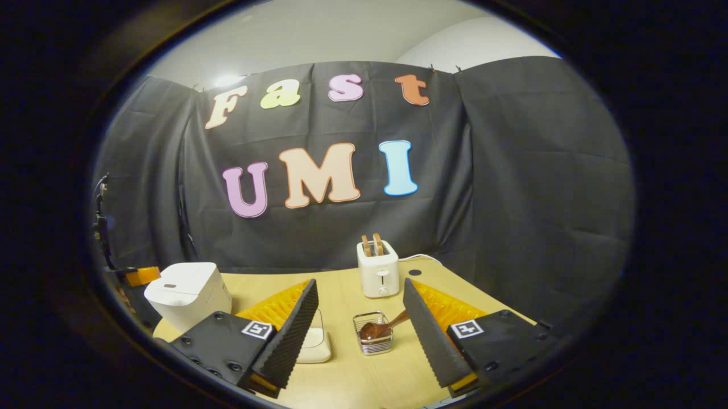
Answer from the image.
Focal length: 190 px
Tell me the distance from the camera to the brown spoon at (380, 328). No need to be exact. Write numbers in words.
=> thirty centimetres
Is the point at (376, 112) nearer than 60 centimetres to the camera or not?
=> no
is the point at (497, 150) more distant from the lens than the point at (480, 266)
=> no
Work out how far the point at (283, 297) is from the camera's viewpoint. No need to be exact. Write numbers in words.
=> eleven centimetres
Please report the distance between the lens and the point at (371, 154). No need to be exact. Write numbers in words.
=> eighty-eight centimetres
Camera-to-point at (355, 156) range? No need to be exact. Write numbers in words.
=> eighty-six centimetres
